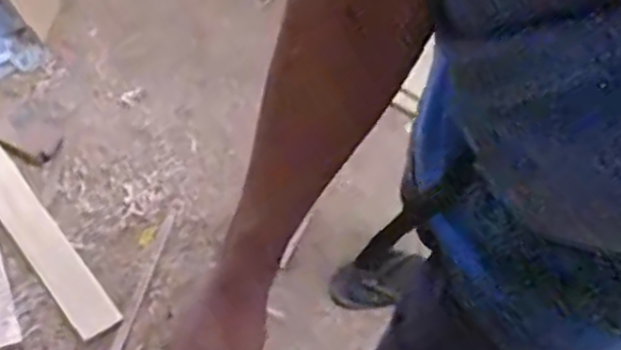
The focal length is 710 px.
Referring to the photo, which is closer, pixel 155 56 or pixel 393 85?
pixel 393 85

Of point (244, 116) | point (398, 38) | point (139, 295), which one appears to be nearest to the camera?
point (398, 38)

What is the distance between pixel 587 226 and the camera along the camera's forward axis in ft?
2.244

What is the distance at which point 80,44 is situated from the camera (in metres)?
1.683

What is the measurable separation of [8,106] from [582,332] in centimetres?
130.4

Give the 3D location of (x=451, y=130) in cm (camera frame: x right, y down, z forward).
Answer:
(13.4, -4.2, 71.2)

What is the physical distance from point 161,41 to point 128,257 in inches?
24.26

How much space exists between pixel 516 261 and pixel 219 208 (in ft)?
2.972

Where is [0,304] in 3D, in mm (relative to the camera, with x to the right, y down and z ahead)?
(-607, 252, 1315)

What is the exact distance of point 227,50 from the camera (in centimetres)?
174.8

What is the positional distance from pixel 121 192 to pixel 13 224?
0.237m

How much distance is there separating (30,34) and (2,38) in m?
0.073

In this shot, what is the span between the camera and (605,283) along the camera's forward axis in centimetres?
67.4

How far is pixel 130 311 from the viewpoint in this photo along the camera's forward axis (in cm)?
138.4

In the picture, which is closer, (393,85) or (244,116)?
(393,85)

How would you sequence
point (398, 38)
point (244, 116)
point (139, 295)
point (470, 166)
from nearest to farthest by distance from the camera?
point (398, 38) → point (470, 166) → point (139, 295) → point (244, 116)

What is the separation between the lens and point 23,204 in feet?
4.752

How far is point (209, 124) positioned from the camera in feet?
5.328

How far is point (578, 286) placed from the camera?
2.243 ft

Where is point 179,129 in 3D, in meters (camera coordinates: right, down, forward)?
(-0.298, -0.105, 1.604)

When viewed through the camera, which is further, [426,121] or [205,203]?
[205,203]

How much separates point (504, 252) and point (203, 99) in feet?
3.545

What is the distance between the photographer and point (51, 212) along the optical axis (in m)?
1.461
